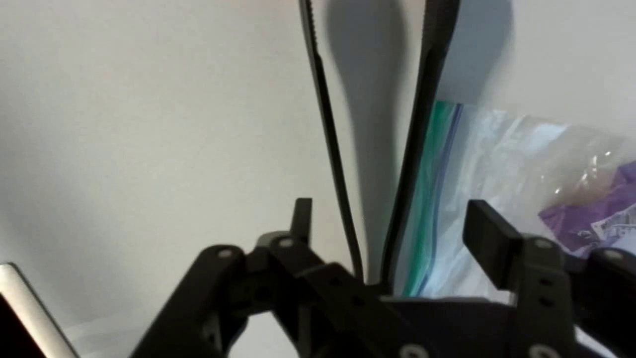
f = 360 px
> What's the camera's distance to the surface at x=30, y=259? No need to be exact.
Around 22 cm.
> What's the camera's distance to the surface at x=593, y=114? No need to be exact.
Around 21 cm.
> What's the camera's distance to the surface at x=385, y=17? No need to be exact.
Around 19 cm.
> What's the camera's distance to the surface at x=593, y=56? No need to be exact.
Around 20 cm.
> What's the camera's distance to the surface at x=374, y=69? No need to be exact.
Around 20 cm.
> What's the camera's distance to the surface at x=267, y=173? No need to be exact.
Around 21 cm.
